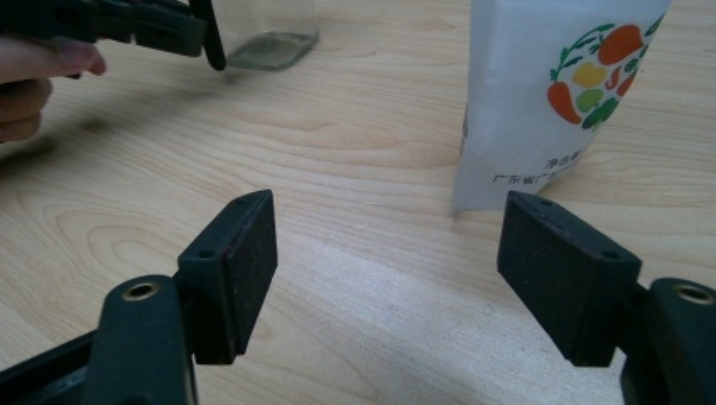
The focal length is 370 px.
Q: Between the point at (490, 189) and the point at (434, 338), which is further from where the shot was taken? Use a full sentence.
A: Between the point at (434, 338) and the point at (490, 189), the greater distance from the camera belongs to the point at (490, 189).
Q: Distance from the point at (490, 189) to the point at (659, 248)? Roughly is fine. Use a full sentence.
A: The direct distance between the point at (659, 248) and the point at (490, 189) works out to 0.07 metres.
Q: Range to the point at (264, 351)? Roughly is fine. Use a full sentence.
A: The point at (264, 351) lies at roughly 0.14 metres from the camera.
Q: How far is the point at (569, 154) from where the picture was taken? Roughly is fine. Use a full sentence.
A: The point at (569, 154) appears at a camera distance of 0.15 metres.
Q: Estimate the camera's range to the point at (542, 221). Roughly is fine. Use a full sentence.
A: The point at (542, 221) appears at a camera distance of 0.08 metres.
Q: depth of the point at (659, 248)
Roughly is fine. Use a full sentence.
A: The point at (659, 248) appears at a camera distance of 0.15 metres.
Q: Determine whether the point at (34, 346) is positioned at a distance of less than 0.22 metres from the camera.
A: yes
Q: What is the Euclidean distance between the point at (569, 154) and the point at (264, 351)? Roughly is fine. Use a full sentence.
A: The vector from the point at (569, 154) to the point at (264, 351) has a length of 0.15 metres.
